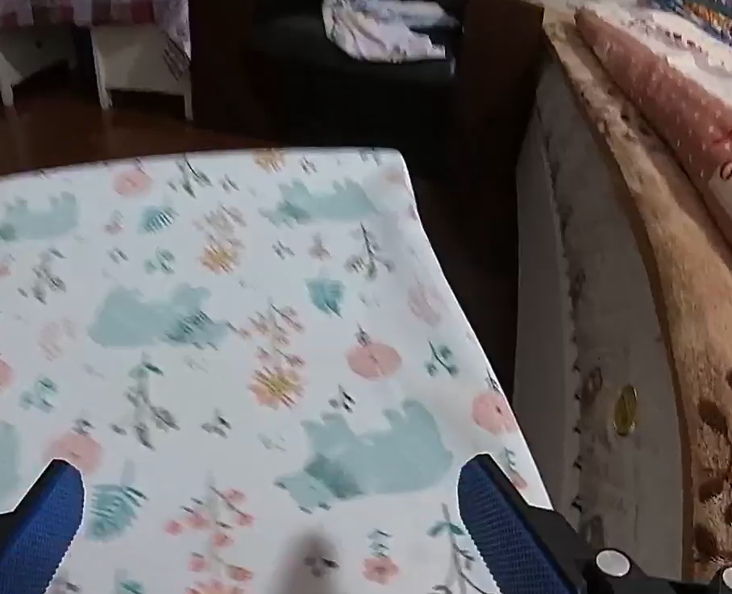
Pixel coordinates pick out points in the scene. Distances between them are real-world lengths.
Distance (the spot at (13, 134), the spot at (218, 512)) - 1.727 m
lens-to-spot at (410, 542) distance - 0.158 m
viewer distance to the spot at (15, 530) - 0.067 m
